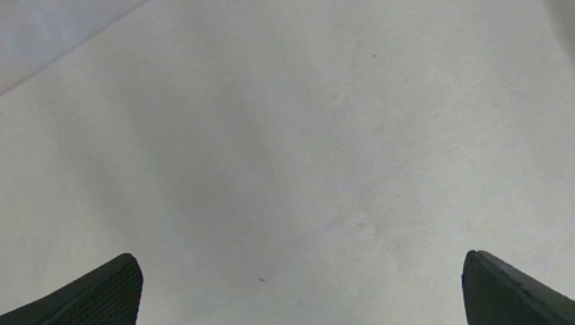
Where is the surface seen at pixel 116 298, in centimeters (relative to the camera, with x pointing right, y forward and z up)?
(-4.0, 12.8, -3.2)

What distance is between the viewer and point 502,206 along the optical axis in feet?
0.82

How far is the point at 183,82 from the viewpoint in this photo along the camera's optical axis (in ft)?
0.84

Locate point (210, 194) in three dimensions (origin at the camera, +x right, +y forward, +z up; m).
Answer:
(-0.036, 0.262, -0.015)

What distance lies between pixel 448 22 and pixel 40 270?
22.6 centimetres

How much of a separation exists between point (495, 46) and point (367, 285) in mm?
123

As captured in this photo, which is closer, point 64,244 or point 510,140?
point 510,140

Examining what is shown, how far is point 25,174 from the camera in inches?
10.62

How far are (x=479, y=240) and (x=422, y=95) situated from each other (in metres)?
0.07

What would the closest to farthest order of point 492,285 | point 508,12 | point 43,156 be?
point 492,285, point 508,12, point 43,156

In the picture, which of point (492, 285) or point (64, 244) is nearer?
point (492, 285)

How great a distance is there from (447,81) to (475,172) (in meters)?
0.04

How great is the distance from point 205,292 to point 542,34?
0.19 m

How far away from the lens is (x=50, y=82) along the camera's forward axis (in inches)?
10.36

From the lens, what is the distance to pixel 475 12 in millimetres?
242

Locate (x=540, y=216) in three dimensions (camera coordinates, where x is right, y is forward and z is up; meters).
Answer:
(0.116, 0.250, -0.025)

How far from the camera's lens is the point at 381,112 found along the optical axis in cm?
25.0

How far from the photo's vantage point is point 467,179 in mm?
250

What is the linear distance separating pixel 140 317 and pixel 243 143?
0.335 feet

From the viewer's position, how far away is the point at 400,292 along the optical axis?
260 millimetres

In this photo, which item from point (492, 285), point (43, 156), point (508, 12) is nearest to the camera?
point (492, 285)

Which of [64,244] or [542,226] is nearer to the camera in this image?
[542,226]

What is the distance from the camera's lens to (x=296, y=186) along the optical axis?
0.846 ft
